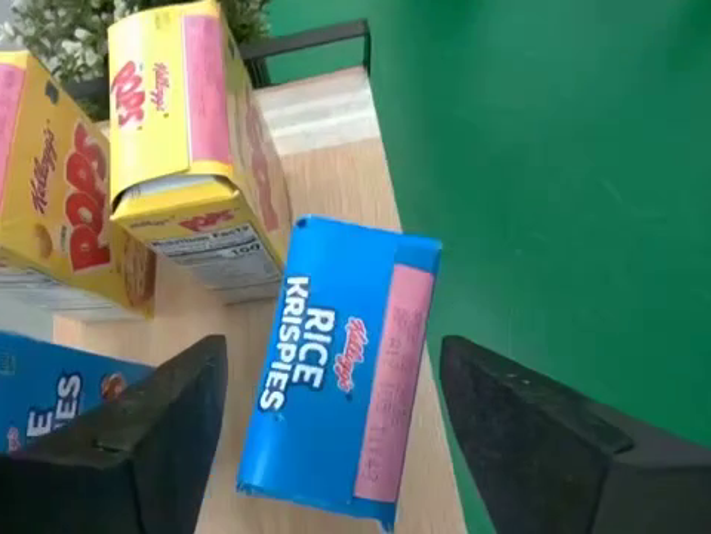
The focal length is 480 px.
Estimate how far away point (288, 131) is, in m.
0.277
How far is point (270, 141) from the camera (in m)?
0.229
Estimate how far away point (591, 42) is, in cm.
43.0
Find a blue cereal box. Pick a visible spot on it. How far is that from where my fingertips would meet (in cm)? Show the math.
Where the fingertips would meet: pixel (336, 355), depth ≈ 11.0 cm
Blue cereal box: pixel (328, 429), depth ≈ 11.1 cm
Ahead = object depth - fingertip depth = 11.1 - 11.0 = 0.1 cm
Right of the fingertips ≈ -0.2 cm
Down from the fingertips ≈ 1.8 cm
Total distance = sqrt(ahead^2 + right^2 + down^2) = sqrt(0.1^2 + (-0.2)^2 + 1.8^2) = 1.8 cm
